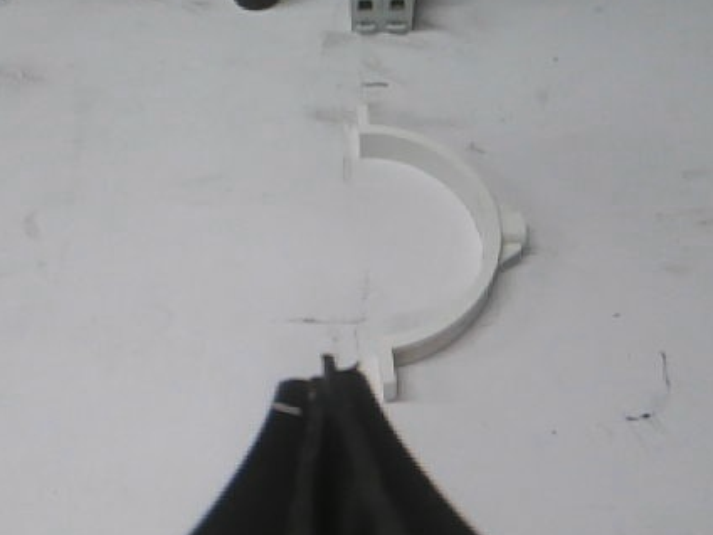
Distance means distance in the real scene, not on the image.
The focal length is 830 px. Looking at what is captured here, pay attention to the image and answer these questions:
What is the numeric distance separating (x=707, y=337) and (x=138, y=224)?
0.871 ft

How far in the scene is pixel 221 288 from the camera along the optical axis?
38.7 centimetres

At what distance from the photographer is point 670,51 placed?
1.494ft

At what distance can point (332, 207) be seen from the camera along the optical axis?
40.9 cm

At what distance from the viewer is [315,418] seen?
0.100m

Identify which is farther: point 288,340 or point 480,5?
point 480,5

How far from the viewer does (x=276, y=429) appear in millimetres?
97

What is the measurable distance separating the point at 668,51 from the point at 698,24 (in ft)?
0.093

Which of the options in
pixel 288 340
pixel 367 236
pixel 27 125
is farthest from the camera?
pixel 27 125

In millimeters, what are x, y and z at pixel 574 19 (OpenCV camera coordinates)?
(123, -140, 469)

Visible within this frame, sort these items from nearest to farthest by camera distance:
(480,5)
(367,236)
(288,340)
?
(288,340) < (367,236) < (480,5)

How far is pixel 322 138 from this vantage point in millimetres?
430

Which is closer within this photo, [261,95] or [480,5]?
[261,95]

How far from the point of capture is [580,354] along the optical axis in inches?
14.51

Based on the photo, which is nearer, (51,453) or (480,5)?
(51,453)

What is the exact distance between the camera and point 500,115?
0.436 m

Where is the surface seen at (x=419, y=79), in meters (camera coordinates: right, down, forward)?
(0.034, -0.102, 0.449)

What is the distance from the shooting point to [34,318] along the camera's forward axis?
1.244ft

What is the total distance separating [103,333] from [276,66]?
0.178 metres

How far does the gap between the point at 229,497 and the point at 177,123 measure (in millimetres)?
376

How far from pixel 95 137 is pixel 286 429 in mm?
371

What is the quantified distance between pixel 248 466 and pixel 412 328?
28.9cm

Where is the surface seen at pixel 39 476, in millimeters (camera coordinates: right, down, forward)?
(-131, 86, 344)
